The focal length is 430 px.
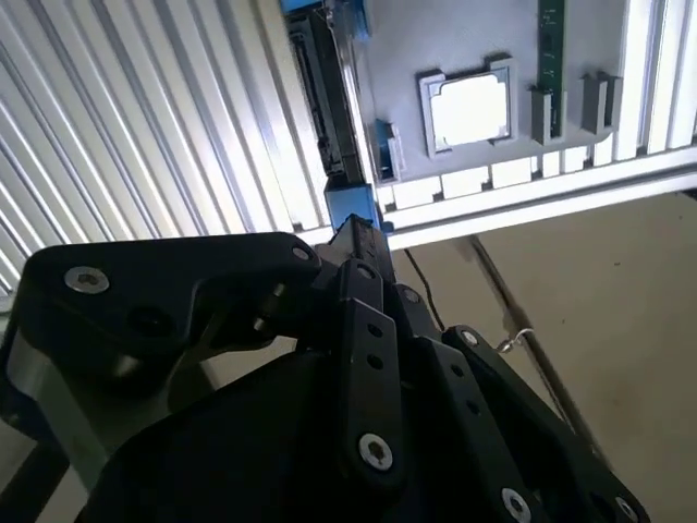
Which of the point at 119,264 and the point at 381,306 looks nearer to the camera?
the point at 119,264

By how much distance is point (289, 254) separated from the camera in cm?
10.3

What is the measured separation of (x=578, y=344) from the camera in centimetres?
147.0

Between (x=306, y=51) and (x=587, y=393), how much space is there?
175.9 centimetres

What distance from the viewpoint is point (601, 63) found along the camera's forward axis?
291 millimetres

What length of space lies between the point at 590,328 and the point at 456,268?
543 millimetres

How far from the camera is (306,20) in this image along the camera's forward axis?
152 millimetres

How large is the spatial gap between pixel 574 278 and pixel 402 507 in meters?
1.464

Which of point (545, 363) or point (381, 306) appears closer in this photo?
point (381, 306)

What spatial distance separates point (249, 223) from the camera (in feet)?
1.186

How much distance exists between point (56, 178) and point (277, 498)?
0.374 metres

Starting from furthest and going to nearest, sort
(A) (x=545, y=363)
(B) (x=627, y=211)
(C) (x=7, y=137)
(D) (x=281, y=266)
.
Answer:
(B) (x=627, y=211) > (A) (x=545, y=363) > (C) (x=7, y=137) > (D) (x=281, y=266)

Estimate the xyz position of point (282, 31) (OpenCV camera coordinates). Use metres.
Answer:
(-0.045, -0.158, 0.287)

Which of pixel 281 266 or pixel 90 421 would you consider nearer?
pixel 90 421

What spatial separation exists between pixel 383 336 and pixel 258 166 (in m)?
0.273

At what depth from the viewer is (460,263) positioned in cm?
129.5

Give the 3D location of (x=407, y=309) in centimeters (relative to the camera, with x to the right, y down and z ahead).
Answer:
(1.5, 1.2, 11.4)

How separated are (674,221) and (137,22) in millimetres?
1471

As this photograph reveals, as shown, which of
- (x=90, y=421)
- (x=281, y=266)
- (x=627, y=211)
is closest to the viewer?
(x=90, y=421)

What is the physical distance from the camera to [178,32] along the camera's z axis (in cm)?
28.7

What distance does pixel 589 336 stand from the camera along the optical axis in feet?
4.762

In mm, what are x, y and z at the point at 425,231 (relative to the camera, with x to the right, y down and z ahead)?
(64, -29, 364)

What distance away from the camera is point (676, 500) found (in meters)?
1.741
